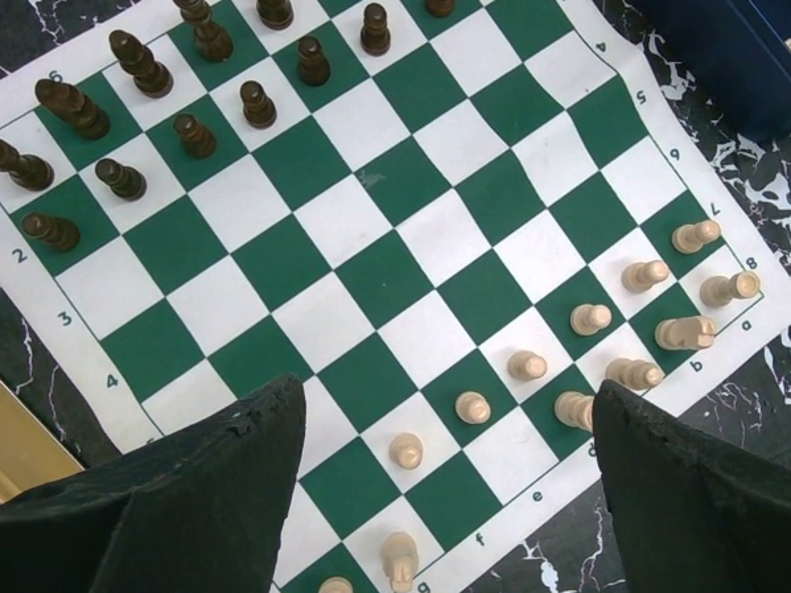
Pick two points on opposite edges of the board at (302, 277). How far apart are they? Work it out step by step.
Actual size ≈ 33.4 cm
Opposite edges: (102, 425), (623, 41)
Size in pixels = sqrt((623 - 102)^2 + (425 - 41)^2) = 647 px
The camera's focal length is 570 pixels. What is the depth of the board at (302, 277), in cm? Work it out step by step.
Distance = focal length * actual size / size in pixels = 570 * 33.4 / 647 = 29.4 cm
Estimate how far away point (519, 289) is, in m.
0.299
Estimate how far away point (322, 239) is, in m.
0.288
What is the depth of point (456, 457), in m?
0.290
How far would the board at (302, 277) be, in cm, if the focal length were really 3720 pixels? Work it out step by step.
Distance = focal length * actual size / size in pixels = 3720 * 33.4 / 647 = 192.0 cm
